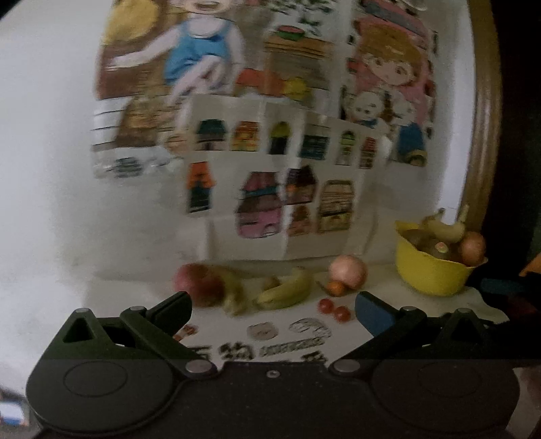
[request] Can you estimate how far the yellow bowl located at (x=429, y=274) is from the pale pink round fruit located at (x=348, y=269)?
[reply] A string stretched from the pale pink round fruit located at (x=348, y=269) to the yellow bowl located at (x=429, y=274) would measure 16 cm.
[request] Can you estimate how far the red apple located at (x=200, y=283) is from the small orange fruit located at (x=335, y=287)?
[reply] A string stretched from the small orange fruit located at (x=335, y=287) to the red apple located at (x=200, y=283) would measure 22 cm.
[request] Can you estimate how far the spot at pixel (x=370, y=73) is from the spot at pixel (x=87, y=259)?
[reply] A string stretched from the spot at pixel (x=87, y=259) to the spot at pixel (x=370, y=73) would measure 61 cm.
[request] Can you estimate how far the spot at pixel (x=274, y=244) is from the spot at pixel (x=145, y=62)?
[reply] A string stretched from the spot at pixel (x=145, y=62) to the spot at pixel (x=274, y=244) would measure 37 cm.
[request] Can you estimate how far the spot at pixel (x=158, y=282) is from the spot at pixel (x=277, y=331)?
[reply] A string stretched from the spot at pixel (x=277, y=331) to the spot at pixel (x=158, y=282) would measure 22 cm.
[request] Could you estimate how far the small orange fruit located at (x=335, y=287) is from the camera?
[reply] Seen from the camera, the small orange fruit located at (x=335, y=287) lies at a depth of 41 cm.
